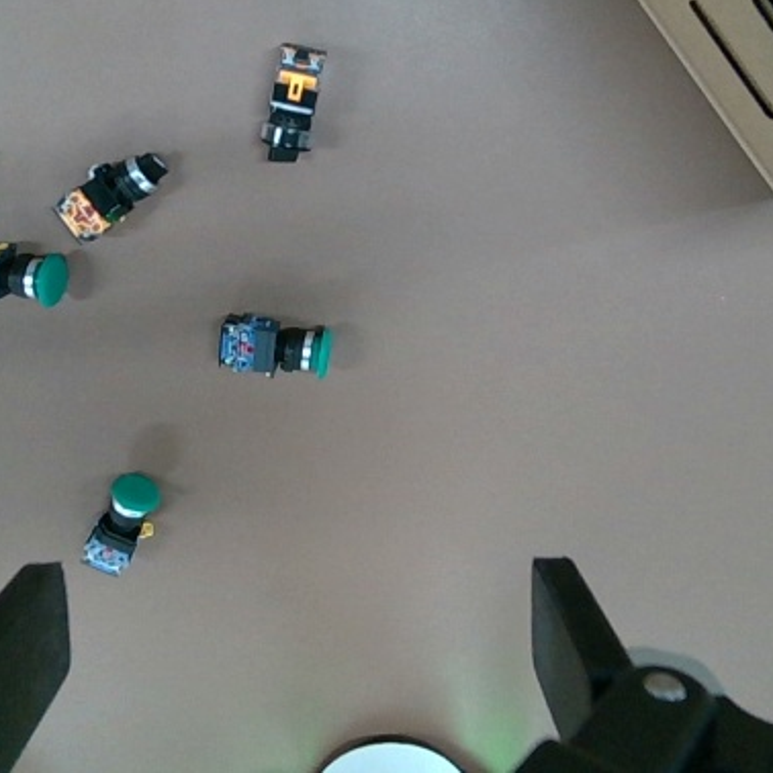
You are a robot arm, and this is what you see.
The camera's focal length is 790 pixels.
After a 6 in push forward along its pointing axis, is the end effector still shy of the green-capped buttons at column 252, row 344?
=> yes
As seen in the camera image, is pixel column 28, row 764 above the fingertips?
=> No.
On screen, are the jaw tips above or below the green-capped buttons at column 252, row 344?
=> In the picture, the jaw tips are below the green-capped buttons at column 252, row 344.
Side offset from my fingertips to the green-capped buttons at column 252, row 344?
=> Looks like 5.6 cm left.
